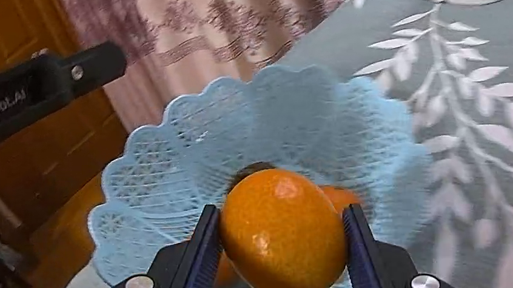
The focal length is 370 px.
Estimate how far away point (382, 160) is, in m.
0.24
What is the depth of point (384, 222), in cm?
20.5
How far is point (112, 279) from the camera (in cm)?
18.2
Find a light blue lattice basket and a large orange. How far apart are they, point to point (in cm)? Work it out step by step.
Light blue lattice basket: pixel (314, 125), depth: about 28.9 cm
Large orange: pixel (280, 228), depth: about 10.3 cm
Offset in the image plane: about 3.7 cm
Depth offset = 28.9 - 10.3 = 18.6 cm
Total distance = sqrt(offset in the image plane^2 + depth offset^2) = sqrt(3.7^2 + 18.6^2) = 19.0 cm
